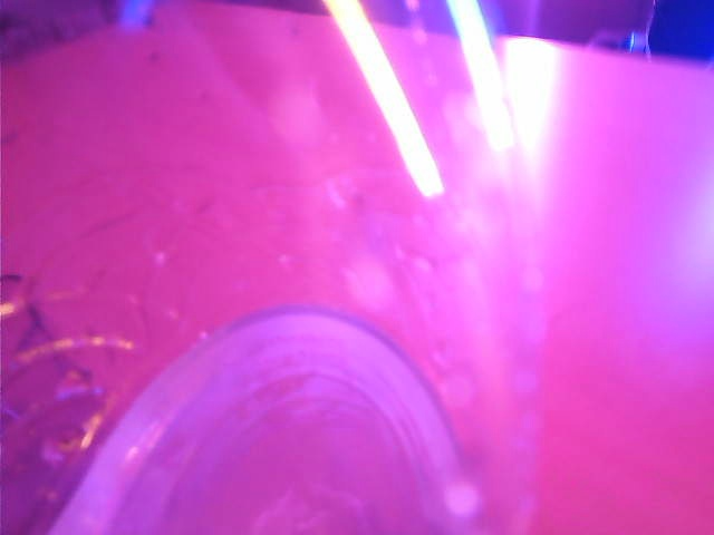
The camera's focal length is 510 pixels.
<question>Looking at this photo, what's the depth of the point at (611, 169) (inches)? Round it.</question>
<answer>Maybe 17in.</answer>
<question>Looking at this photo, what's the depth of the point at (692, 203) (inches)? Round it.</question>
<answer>Maybe 16in.</answer>
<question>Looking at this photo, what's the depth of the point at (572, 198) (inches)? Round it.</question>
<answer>Maybe 16in.</answer>
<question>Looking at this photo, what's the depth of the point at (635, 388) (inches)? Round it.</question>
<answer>Maybe 11in.</answer>
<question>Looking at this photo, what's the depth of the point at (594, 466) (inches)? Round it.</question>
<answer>Maybe 10in.</answer>
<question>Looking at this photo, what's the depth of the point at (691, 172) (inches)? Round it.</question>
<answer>Maybe 17in.</answer>
